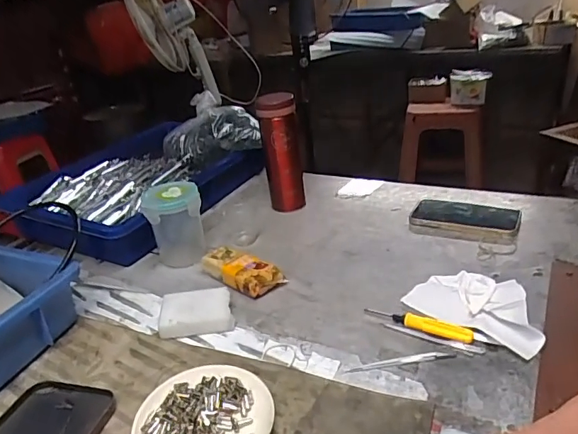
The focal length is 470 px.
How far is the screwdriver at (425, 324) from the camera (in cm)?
50.9
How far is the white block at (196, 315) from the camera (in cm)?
55.9
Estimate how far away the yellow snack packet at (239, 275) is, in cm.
62.7
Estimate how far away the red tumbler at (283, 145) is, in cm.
76.8
